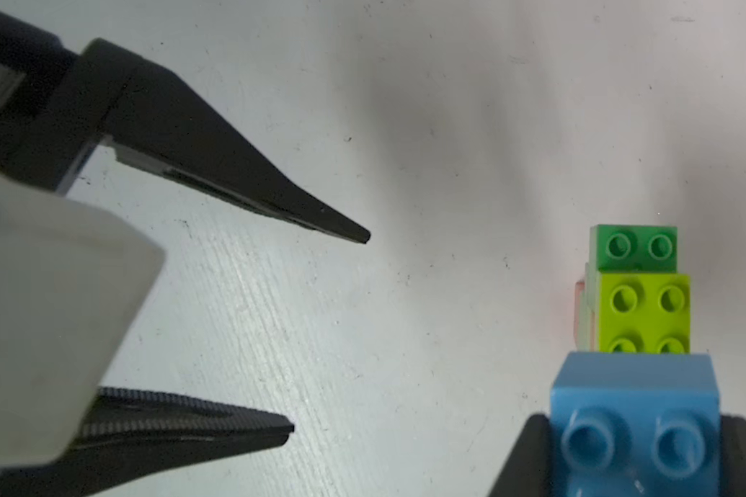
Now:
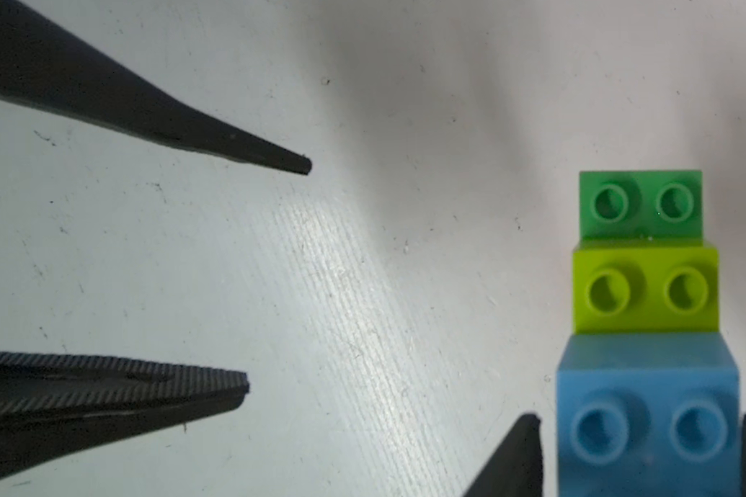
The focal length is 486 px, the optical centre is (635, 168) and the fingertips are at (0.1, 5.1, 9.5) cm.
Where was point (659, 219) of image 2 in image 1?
[649, 257]
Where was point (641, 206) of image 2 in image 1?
[637, 248]
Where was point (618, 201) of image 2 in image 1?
[623, 244]
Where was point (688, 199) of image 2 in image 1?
[669, 244]
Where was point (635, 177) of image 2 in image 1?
[634, 229]
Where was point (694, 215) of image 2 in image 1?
[672, 255]
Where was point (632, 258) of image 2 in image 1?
[638, 279]
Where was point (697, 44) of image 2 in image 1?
[655, 123]
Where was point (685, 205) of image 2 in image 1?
[666, 248]
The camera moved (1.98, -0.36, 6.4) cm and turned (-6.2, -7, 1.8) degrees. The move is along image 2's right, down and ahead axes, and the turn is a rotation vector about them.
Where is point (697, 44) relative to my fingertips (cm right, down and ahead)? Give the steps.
Match in image 1: (655, 123)
Lens distortion: small, but non-square pixels can throw off triangulation
Depth by eye: about 26.4 cm
Right of the camera: about 3.4 cm
Down from the camera: about -6.3 cm
From the fingertips = (right, down, depth) - fingertips = (3.4, -6.3, 26.4) - (0.1, 5.1, 9.5) = (3.3, -11.4, 16.9) cm
Between the fingers? no
